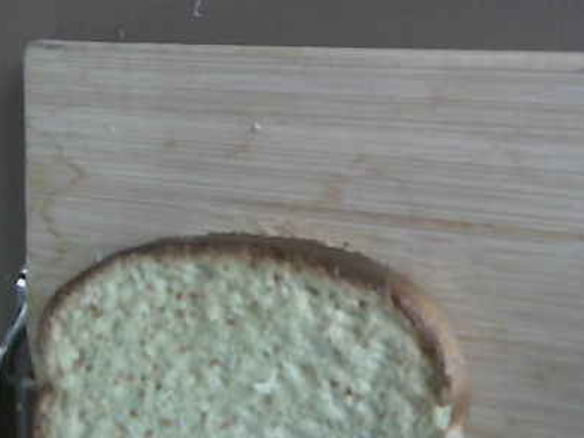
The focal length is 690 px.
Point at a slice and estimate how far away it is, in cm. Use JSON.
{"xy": [242, 376], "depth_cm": 15.5}
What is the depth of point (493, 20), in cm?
16.9
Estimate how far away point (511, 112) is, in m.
0.15
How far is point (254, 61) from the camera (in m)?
0.17
